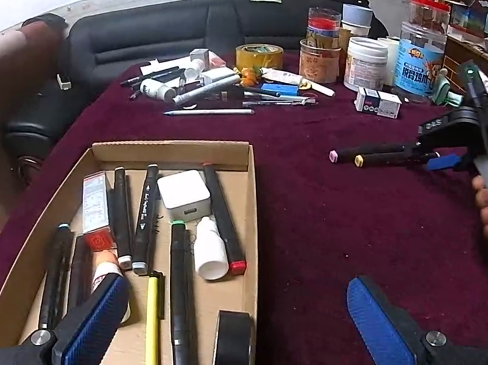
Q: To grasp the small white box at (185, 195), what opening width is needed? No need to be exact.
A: about 5 centimetres
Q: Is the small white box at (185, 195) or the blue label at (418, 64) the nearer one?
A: the small white box
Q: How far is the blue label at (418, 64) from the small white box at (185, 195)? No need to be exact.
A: about 51 centimetres
